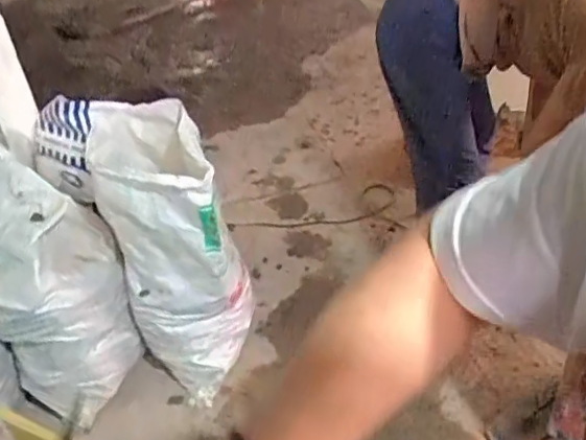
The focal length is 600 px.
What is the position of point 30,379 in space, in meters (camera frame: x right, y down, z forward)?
(-0.603, 0.369, 1.445)

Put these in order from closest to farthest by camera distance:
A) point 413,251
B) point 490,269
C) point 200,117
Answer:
1. point 490,269
2. point 413,251
3. point 200,117

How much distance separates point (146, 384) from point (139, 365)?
55 mm

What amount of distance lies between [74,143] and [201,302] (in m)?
0.462

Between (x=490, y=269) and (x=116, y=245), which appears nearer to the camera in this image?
(x=490, y=269)

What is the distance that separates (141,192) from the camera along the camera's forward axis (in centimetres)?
122.2

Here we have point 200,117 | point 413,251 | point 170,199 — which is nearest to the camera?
point 413,251

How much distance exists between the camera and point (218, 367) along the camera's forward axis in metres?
1.546

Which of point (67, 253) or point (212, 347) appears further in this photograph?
point (212, 347)

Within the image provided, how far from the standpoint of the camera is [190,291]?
54.67 inches

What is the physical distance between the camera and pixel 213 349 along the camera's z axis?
1.526 meters

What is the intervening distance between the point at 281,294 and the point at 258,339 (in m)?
0.229

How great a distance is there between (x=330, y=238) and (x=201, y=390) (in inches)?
28.13

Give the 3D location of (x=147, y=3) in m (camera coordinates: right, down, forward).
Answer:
(-0.632, -0.947, 2.685)

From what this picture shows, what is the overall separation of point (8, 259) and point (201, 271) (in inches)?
15.23

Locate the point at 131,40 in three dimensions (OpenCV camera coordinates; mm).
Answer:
(-719, -802, 2744)

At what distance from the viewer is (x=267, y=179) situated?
225.1 centimetres

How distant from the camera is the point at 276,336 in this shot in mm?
1649

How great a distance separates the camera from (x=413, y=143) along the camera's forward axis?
1472mm

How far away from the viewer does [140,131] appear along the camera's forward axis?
4.587 ft

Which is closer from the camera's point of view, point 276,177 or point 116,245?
point 116,245

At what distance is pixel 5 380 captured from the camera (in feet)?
4.681

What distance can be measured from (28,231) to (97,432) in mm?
539
